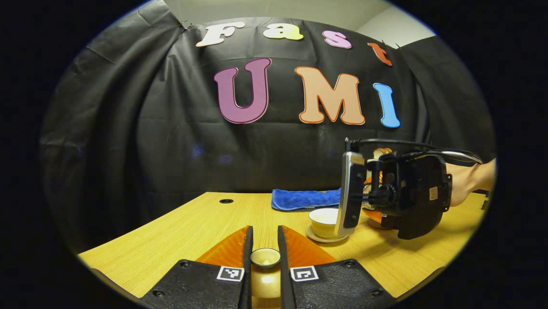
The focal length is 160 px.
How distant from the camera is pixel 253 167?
66.3 cm

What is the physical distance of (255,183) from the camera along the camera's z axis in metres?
0.670

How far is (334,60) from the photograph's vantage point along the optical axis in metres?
0.629

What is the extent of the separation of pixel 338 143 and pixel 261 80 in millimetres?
439

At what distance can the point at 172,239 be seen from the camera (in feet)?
0.718

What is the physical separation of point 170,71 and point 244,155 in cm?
65.1

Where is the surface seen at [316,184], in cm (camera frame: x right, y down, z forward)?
(19.1, 15.2, 66.7)

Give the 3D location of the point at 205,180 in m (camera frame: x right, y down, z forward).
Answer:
(-0.315, 0.135, 0.652)

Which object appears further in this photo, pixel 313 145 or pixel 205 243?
pixel 313 145

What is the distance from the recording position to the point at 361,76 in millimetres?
632

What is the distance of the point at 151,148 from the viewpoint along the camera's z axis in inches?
20.66

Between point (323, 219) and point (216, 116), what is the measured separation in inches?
24.35

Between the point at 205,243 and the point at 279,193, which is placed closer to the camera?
the point at 205,243

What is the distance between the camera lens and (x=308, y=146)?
25.48 inches

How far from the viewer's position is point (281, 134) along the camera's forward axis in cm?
64.0

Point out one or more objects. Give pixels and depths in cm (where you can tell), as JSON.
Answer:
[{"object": "worktop", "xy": [189, 229], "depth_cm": 27.8}, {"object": "teacup lid", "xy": [266, 258]}]

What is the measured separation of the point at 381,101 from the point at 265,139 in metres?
0.664

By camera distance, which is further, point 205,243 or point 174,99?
point 174,99
